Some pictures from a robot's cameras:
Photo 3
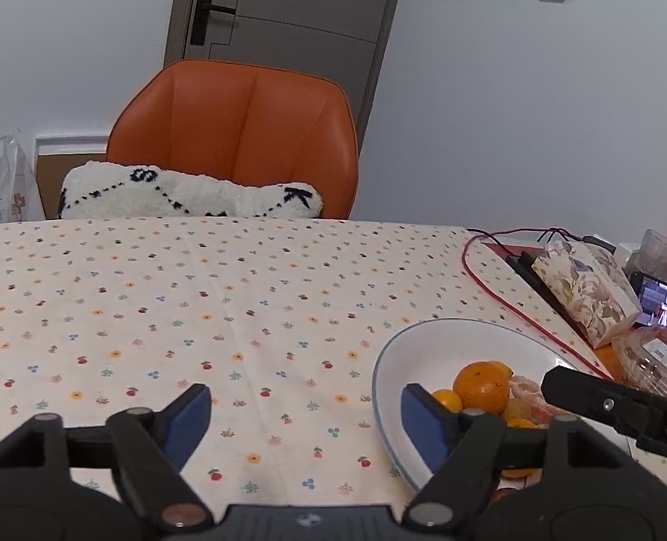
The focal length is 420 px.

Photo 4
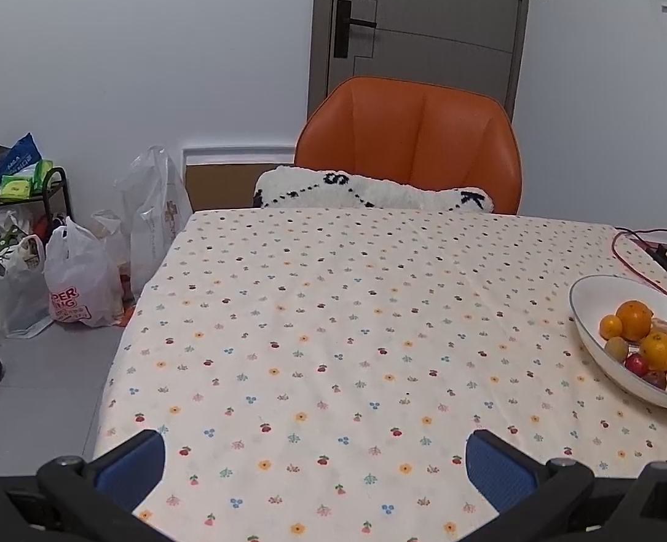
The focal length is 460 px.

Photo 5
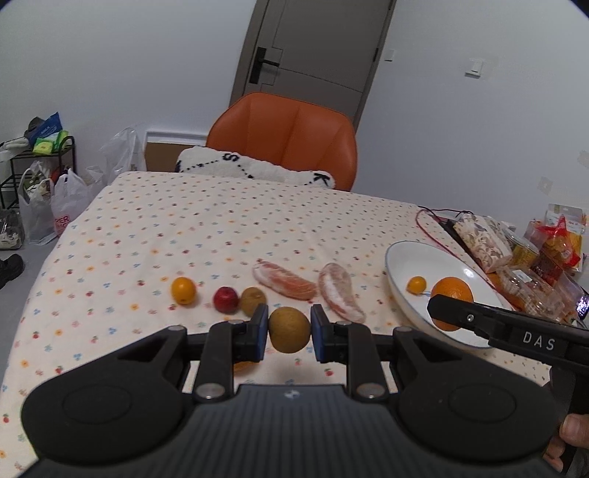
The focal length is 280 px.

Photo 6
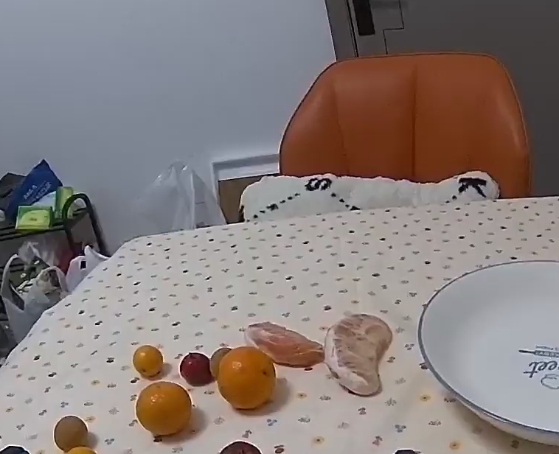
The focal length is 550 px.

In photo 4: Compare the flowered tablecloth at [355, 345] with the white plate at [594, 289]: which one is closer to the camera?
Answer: The flowered tablecloth.
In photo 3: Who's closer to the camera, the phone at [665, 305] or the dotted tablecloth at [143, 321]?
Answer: The dotted tablecloth.
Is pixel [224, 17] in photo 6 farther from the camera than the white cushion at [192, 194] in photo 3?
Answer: Yes.
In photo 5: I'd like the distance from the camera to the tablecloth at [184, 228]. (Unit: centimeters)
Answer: 34.2 centimetres.
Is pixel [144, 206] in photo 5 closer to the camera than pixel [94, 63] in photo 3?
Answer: Yes.
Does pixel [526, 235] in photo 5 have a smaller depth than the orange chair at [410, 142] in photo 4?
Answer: Yes.
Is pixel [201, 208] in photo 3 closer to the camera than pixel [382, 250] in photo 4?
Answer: No.
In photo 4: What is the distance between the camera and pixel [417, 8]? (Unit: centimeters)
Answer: 158.6 centimetres.
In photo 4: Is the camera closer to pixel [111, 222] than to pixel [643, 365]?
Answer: No.
